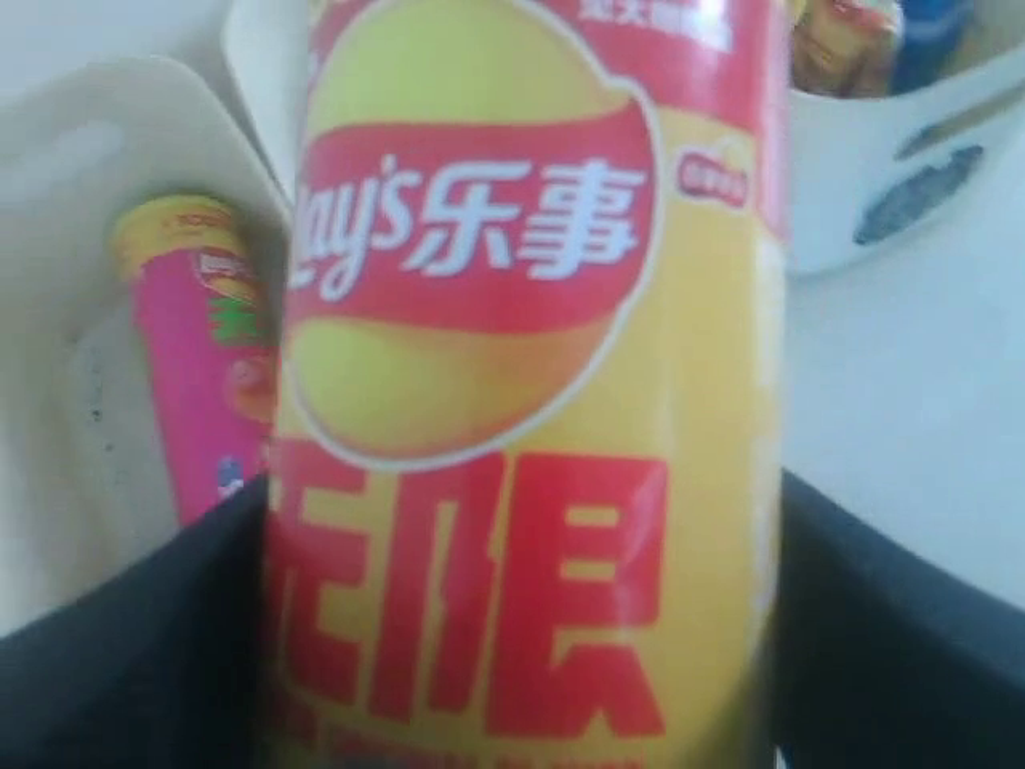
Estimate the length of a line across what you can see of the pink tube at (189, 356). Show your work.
True span: about 5.3 cm
Edge pixels: (150, 366), (264, 340)
Span in pixels = sqrt((264 - 150)^2 + (366 - 340)^2) = 117 px
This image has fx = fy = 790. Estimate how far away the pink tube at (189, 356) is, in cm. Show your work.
Distance from the camera = focal length * true span / span in pixels = 790 * 5.3 / 117 = 35.8 cm
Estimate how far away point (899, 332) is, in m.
0.406
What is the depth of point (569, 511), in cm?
7.2
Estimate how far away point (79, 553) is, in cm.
37.9
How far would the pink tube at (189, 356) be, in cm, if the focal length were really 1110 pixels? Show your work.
Distance from the camera = focal length * true span / span in pixels = 1110 * 5.3 / 117 = 50.3 cm
